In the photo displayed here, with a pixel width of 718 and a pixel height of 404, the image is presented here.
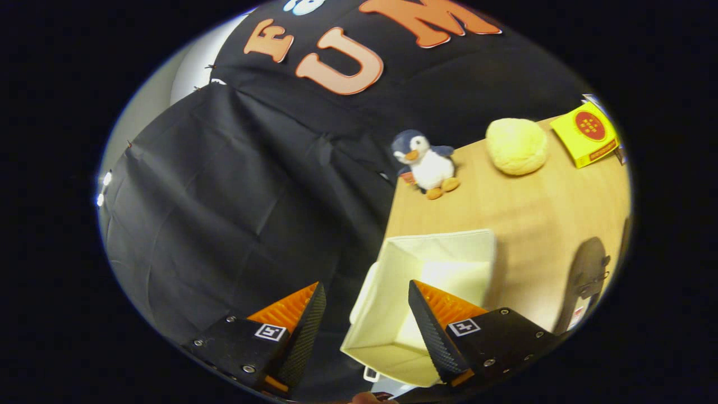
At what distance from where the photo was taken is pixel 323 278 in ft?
2.524

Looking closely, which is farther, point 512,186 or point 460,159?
point 460,159

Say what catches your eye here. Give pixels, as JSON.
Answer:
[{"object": "pale wall", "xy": [147, 106]}, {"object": "light wooden table", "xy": [538, 208]}]

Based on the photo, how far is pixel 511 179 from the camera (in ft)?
1.148

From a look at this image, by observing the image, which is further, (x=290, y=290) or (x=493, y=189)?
(x=290, y=290)

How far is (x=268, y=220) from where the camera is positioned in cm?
69.2

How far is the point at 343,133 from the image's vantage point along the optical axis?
0.827 meters

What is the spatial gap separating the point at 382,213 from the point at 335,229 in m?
0.288

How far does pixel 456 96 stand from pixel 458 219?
0.459 meters

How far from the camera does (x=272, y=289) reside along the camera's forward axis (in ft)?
2.007

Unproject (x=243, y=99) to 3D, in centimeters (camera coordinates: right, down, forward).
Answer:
(-66.0, -68.7, 66.1)

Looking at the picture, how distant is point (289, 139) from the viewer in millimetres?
792

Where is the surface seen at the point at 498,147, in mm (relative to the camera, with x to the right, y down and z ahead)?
(305, -162, 315)

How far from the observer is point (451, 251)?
29.6 cm

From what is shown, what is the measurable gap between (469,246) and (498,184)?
25.7 centimetres

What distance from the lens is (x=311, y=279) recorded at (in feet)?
2.397

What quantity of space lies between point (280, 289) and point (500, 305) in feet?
2.436

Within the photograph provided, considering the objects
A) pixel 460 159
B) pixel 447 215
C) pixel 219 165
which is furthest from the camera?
pixel 219 165
